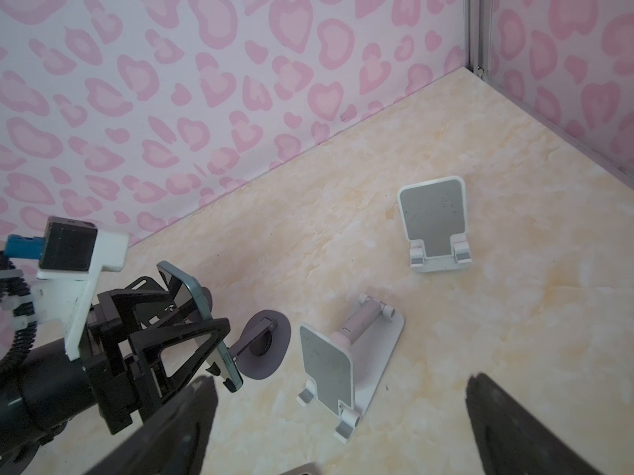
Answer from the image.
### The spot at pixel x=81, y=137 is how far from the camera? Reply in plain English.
The spot at pixel x=81, y=137 sits 0.531 meters from the camera.

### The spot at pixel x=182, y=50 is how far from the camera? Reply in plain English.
The spot at pixel x=182, y=50 sits 0.457 meters from the camera.

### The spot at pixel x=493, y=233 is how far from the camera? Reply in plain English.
The spot at pixel x=493, y=233 sits 0.301 meters from the camera.

